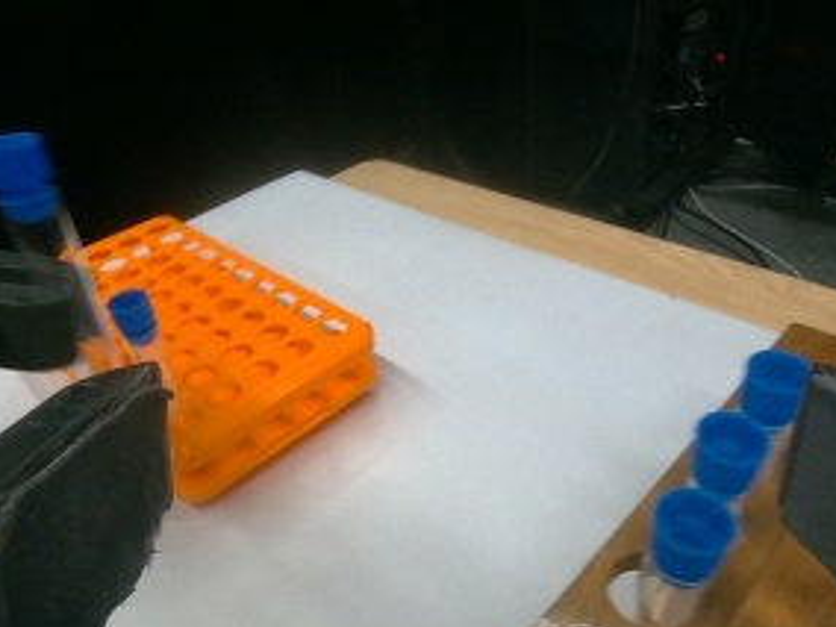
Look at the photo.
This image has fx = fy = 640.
Relative to the orange rack @ (269, 348), is the camera's pointing error a leftward one? Answer: No.
Hooking the orange rack @ (269, 348) and towing it leftward across the picture would take it which way, away from the centre or toward the centre? Answer: Away from the centre.
